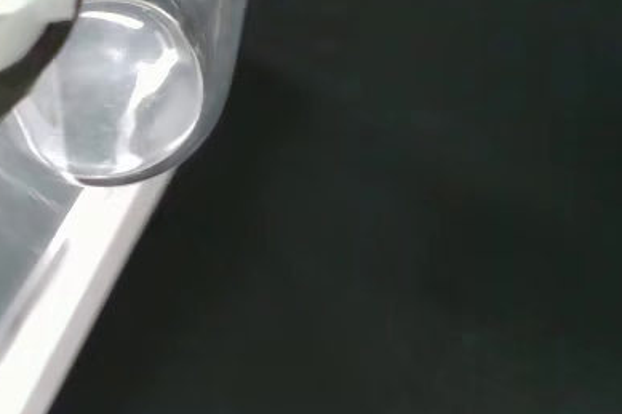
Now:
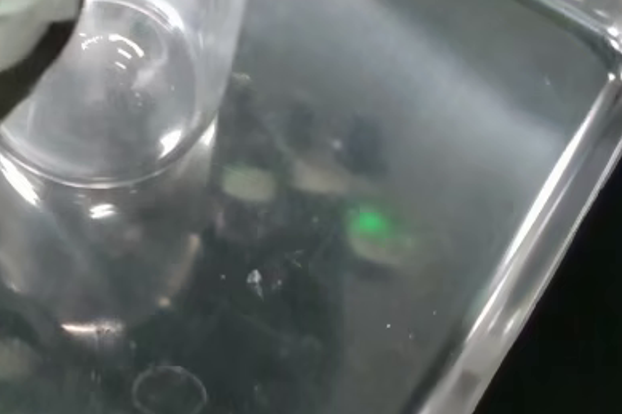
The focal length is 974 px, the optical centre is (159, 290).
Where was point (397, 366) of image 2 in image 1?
[43, 216]
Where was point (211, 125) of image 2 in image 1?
out of view
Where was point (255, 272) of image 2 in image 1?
out of view
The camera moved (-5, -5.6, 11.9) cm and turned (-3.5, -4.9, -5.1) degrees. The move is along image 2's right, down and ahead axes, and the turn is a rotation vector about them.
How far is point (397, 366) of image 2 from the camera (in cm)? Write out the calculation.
In image 1: (43, 216)
Lens distortion: small
Without the rotation = (43, 216) rotated by (3.5, 4.9, 5.1) degrees = (136, 150)
Parallax in x = 136 − 397 = -261 px
Pixels from centre = 136 − 159 = -23 px
Depth = (focal length × move right − pixels from centre × move ahead) / parallax = (974 × (-5) − (-23) × 11.9) / (-261) = (-4870 − (-273.7)) / (-261) = -4596.3 / (-261) = 17.6 cm
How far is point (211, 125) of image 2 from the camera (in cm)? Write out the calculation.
In image 1: out of view, so can't triangulate
Estimated depth ≈ 19.0 cm
